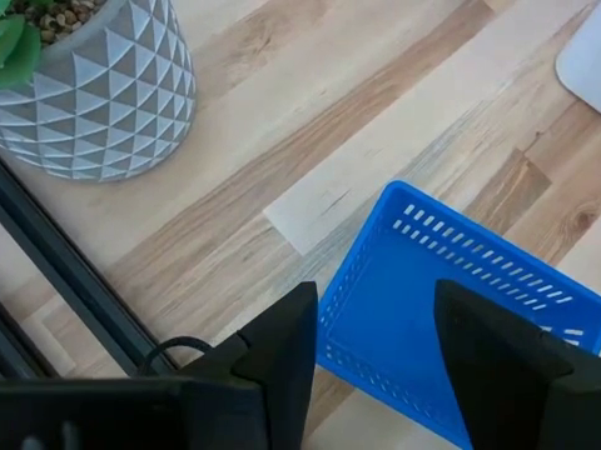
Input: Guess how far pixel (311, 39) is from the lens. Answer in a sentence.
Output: The camera's distance to pixel (311, 39) comes out to 12.8 inches.
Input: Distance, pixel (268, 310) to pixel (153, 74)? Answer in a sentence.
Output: Pixel (153, 74) lies at a distance from pixel (268, 310) of about 7.1 inches.
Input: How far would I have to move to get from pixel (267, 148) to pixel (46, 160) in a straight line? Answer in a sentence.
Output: The distance separating pixel (267, 148) and pixel (46, 160) is roughly 5.3 inches.
